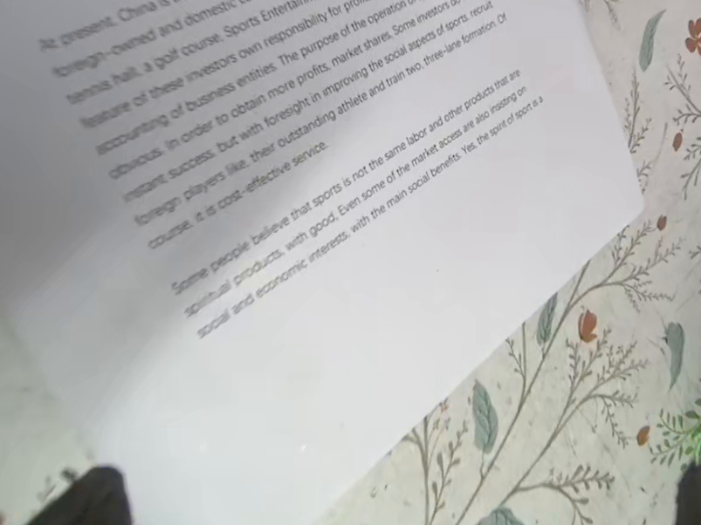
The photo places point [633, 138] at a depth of two hundred thirty-seven millimetres.
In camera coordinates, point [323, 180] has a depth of one hundred seventy-six millimetres.
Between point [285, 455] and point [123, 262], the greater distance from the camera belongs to point [285, 455].
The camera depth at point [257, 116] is one hundred sixty-six millimetres.
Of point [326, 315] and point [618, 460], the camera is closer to point [326, 315].
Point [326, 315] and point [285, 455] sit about thirty-eight millimetres from each other.
